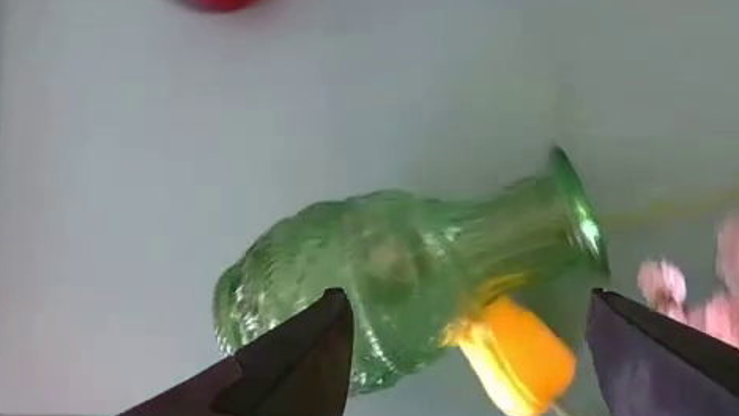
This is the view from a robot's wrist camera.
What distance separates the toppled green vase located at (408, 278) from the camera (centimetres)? 16.1 centimetres
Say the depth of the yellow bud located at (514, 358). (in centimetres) 17.2 centimetres
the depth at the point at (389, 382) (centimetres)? 16.6 centimetres
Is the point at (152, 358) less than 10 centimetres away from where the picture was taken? no
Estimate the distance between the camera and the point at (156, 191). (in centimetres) 27.8 centimetres
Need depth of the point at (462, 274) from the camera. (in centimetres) 16.4 centimetres
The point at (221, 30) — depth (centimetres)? 25.9 centimetres
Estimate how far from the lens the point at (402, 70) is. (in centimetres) 22.1 centimetres
